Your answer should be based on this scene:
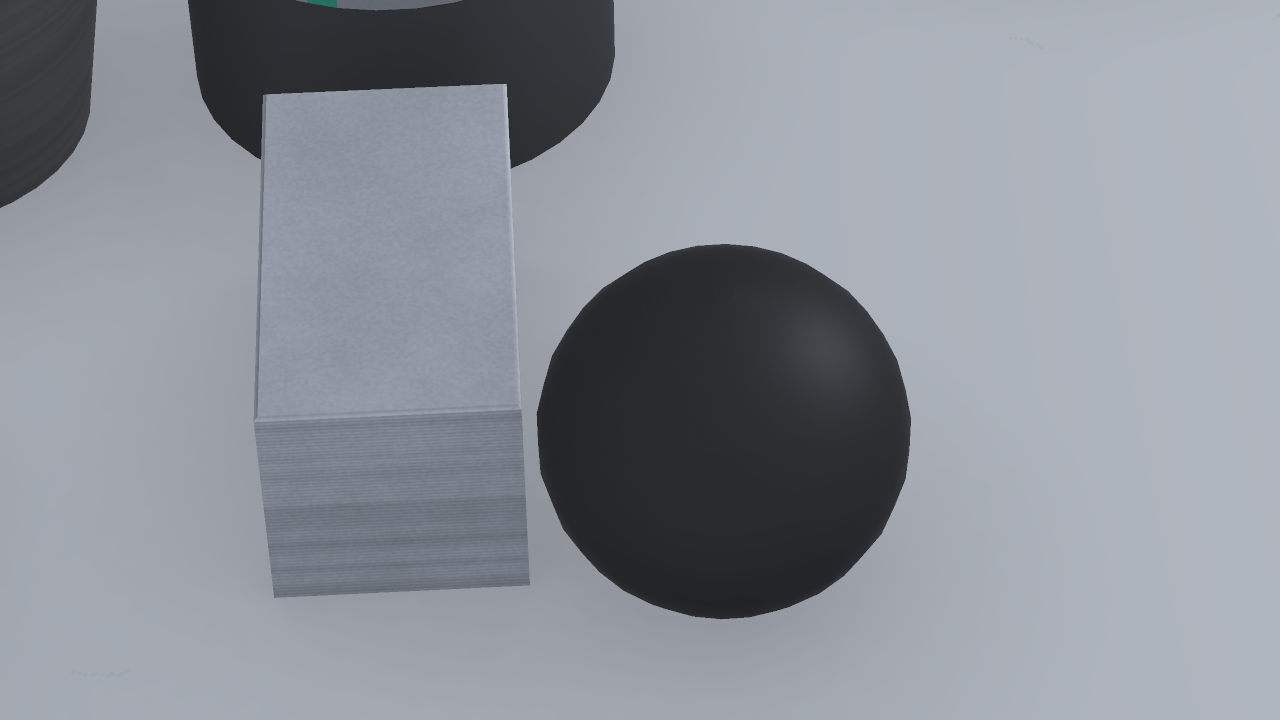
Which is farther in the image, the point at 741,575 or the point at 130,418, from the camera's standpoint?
the point at 130,418

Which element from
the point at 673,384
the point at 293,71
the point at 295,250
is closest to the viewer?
the point at 673,384

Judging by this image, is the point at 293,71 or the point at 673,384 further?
the point at 293,71

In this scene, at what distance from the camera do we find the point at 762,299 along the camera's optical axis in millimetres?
551

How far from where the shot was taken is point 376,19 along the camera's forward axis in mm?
630

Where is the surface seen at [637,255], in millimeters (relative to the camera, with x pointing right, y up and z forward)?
(0, 18, 643)

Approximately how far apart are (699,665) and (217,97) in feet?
0.506

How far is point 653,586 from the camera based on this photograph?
0.558 m

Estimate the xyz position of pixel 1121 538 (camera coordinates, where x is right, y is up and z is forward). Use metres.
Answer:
(0.076, -0.028, 0.593)

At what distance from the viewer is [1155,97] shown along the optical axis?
2.205 feet

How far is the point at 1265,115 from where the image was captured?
668 millimetres

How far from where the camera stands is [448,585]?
58.5cm

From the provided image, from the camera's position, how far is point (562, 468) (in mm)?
558

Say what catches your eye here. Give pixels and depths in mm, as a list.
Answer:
- ball (723, 431): 543 mm

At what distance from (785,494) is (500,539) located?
0.055 meters

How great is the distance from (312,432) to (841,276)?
0.382 feet

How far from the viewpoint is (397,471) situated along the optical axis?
56.8cm

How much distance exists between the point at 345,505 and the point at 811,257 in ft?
0.359
